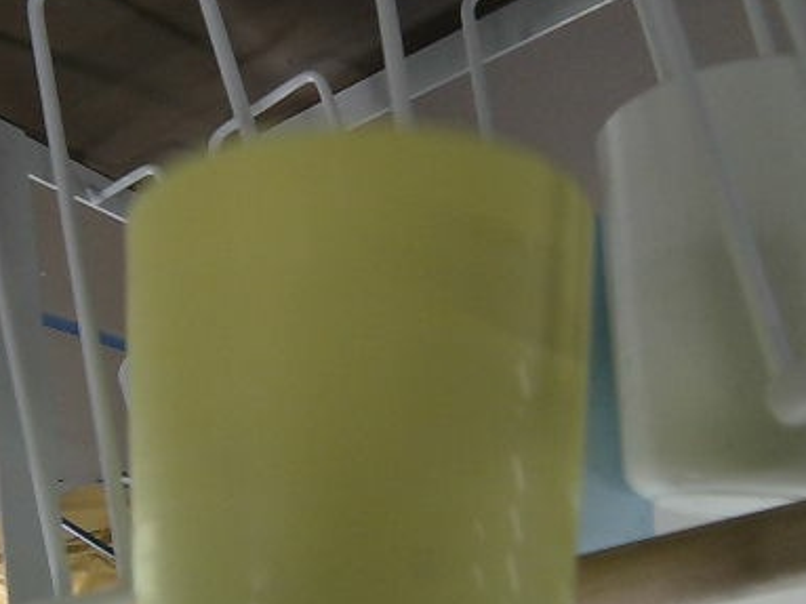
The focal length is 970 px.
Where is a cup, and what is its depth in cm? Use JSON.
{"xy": [363, 302], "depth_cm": 11.7}
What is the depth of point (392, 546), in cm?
11.5
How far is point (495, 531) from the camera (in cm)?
11.8
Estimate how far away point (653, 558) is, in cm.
16.2
